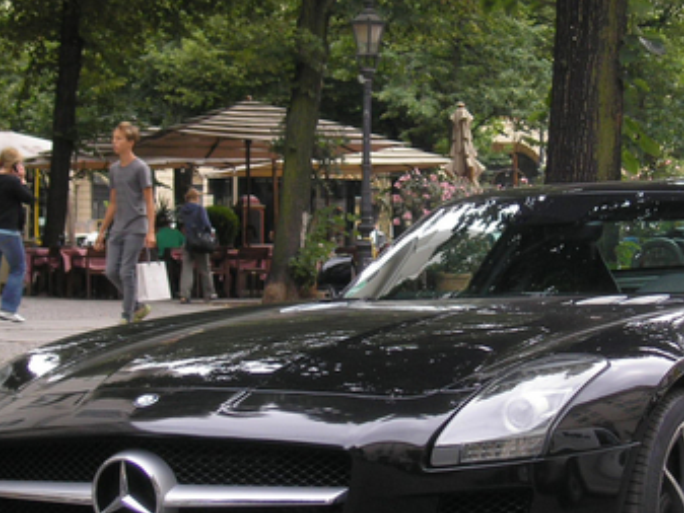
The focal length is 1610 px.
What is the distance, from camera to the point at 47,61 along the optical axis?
3173 centimetres

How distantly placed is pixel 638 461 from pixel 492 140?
1726 inches

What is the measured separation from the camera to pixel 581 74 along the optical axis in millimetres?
8947

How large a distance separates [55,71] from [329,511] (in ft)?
97.0

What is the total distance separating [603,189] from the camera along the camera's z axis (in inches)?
218

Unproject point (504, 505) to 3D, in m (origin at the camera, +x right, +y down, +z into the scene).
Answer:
(0.37, 0.57, 3.65)

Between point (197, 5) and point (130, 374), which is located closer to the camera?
point (130, 374)

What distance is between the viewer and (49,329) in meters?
16.6

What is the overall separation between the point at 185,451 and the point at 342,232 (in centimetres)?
2040

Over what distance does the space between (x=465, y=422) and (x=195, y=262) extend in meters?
20.2

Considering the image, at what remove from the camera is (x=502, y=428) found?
3676 mm

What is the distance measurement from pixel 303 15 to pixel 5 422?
18859mm

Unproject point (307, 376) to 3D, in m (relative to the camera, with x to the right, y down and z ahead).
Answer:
(-0.09, 0.30, 4.03)

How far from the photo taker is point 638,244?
5301mm

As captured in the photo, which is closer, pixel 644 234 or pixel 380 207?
pixel 644 234

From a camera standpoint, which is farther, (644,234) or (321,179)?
(321,179)

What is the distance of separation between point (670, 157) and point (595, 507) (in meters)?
44.7

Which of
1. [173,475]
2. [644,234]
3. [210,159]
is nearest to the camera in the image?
[173,475]

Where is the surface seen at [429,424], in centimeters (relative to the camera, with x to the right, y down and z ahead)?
(20, 39, 370)

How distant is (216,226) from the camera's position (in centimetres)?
2873

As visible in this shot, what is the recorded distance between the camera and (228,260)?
25.4m

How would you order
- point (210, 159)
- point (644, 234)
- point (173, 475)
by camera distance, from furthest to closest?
point (210, 159), point (644, 234), point (173, 475)

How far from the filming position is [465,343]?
4190 mm
